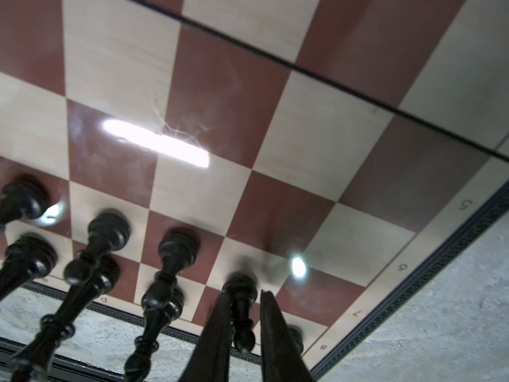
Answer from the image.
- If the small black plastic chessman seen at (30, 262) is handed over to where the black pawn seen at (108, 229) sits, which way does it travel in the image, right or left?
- Right
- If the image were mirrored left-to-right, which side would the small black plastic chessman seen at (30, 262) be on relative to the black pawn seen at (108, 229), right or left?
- Right
